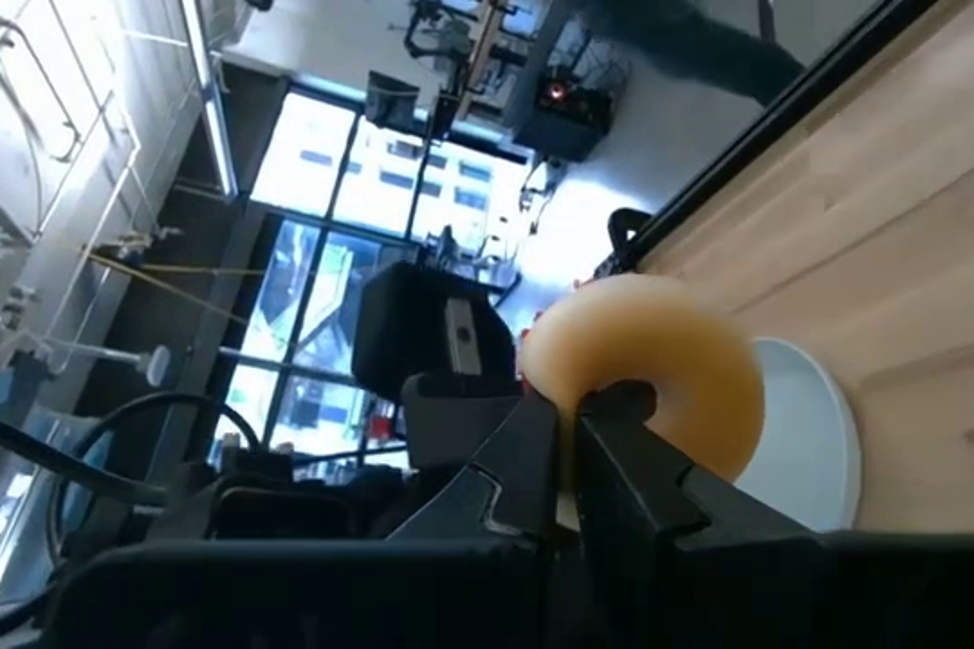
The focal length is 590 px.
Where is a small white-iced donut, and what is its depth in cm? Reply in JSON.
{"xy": [626, 330], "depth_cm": 10.3}
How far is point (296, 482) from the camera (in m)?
0.17
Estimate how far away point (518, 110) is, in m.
3.47
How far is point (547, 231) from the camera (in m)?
4.17
